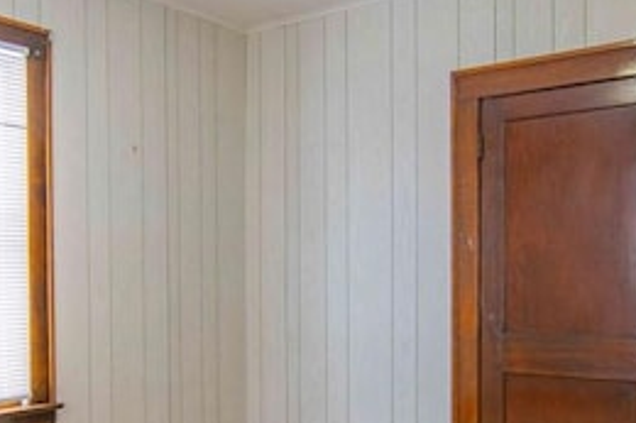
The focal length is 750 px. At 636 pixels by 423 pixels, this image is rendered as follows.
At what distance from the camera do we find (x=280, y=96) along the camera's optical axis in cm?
480

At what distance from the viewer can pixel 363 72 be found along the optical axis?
4.49 m

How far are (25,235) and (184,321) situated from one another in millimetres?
1177

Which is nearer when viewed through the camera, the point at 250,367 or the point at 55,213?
the point at 55,213

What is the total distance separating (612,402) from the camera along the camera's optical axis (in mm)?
3673

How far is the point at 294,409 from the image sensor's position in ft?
14.9

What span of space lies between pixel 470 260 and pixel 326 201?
0.97 metres

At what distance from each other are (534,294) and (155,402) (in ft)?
6.80

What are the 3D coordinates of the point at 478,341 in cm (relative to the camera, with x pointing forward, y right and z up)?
(398, 81, -68)

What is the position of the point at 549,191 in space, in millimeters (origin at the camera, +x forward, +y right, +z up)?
(3906, 1112, 76)

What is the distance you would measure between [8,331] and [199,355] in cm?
132

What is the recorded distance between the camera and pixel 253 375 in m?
4.73

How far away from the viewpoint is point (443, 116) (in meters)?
4.20

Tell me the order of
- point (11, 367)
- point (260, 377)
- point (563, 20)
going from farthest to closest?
point (260, 377)
point (563, 20)
point (11, 367)

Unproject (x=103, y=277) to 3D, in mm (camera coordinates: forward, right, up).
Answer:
(3795, -1119, -345)

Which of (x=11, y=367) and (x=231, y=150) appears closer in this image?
(x=11, y=367)

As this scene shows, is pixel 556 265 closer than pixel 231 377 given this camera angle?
Yes

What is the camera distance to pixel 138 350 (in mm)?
3958

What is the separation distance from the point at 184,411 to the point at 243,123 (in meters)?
1.87

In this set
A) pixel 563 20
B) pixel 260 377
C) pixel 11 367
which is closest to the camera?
pixel 11 367

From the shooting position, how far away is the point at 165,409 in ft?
13.4

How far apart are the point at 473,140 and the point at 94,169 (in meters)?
1.96

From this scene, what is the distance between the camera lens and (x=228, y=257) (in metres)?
4.67
